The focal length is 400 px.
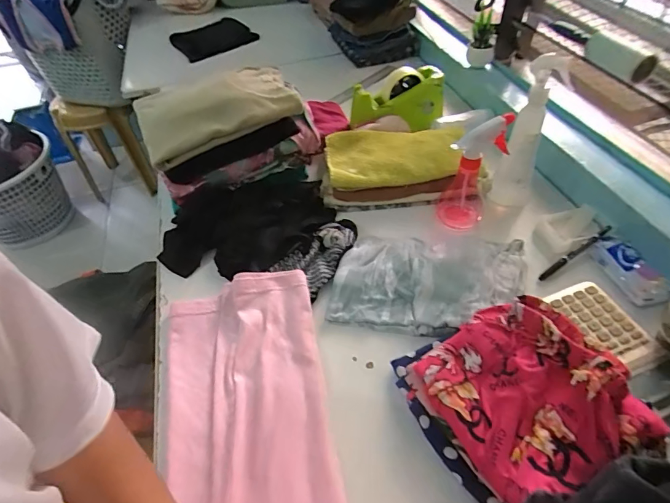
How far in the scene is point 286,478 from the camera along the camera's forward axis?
0.43m

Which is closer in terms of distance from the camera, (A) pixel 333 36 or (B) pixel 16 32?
(A) pixel 333 36

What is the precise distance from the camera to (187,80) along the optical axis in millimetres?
1180

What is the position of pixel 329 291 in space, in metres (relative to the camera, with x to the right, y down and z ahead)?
(-0.007, 0.057, 0.577)

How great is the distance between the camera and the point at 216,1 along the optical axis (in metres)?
1.36

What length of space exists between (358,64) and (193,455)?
992mm

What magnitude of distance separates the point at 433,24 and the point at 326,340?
874 millimetres

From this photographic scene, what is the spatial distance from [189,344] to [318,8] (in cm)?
114.9

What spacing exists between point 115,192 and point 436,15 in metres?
1.50

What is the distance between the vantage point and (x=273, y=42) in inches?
48.94

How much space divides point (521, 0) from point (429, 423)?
0.94m

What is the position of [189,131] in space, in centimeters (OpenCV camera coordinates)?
(-24.0, -19.6, 66.5)

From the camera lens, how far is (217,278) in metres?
0.64

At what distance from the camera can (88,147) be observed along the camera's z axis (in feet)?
6.64

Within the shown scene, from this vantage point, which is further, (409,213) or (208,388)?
(409,213)

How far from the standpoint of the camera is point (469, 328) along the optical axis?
0.47m

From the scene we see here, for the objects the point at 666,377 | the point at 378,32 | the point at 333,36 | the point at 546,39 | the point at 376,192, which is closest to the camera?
the point at 666,377

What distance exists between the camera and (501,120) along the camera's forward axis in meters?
0.55

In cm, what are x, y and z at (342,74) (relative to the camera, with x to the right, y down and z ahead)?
(2.1, -49.2, 112.1)

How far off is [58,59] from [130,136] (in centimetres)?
32.3

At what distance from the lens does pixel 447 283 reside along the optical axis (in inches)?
21.79

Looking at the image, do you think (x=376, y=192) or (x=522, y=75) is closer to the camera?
(x=376, y=192)

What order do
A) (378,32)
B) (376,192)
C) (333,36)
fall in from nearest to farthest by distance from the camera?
1. (376,192)
2. (378,32)
3. (333,36)
